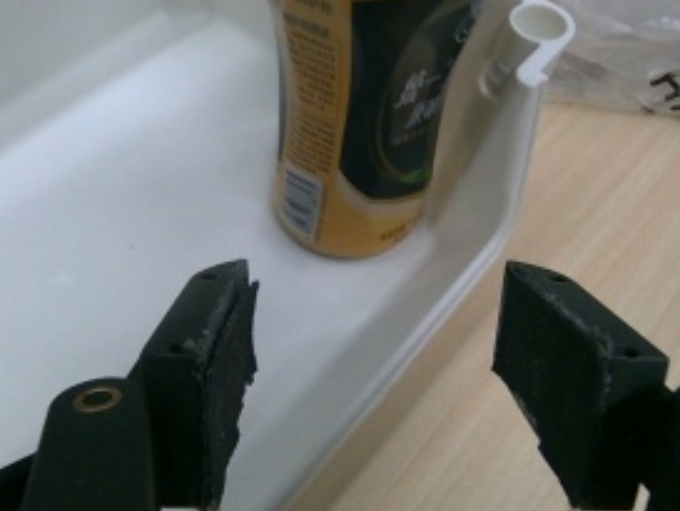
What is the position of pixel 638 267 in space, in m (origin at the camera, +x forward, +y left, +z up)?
(0.216, -0.118, -0.005)

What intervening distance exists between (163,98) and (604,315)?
8.55 inches

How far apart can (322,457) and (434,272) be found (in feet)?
0.251

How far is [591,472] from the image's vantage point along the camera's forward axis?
0.243ft

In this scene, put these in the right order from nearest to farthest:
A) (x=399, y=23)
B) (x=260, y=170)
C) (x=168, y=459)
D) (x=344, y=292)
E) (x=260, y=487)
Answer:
(x=168, y=459), (x=399, y=23), (x=260, y=487), (x=344, y=292), (x=260, y=170)

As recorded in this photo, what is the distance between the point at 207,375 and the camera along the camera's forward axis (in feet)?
0.236

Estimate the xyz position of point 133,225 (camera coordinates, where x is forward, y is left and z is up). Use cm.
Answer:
(21.1, 8.2, 1.2)

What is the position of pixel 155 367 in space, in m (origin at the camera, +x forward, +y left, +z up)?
(0.071, 0.024, -0.015)

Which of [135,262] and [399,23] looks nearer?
[399,23]

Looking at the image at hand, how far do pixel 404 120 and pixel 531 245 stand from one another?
99 millimetres

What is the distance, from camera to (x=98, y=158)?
0.740ft

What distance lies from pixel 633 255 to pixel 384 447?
0.128 meters

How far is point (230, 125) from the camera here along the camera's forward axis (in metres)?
0.238

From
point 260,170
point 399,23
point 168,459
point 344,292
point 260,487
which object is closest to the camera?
point 168,459

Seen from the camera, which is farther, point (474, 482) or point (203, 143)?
point (203, 143)

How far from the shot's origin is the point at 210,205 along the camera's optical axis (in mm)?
217

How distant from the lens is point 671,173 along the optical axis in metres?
0.241

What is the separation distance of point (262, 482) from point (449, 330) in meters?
0.083

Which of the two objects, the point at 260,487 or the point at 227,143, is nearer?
the point at 260,487

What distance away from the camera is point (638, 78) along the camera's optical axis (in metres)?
0.240

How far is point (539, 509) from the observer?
170mm

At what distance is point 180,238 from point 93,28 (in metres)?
0.113

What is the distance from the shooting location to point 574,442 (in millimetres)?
77
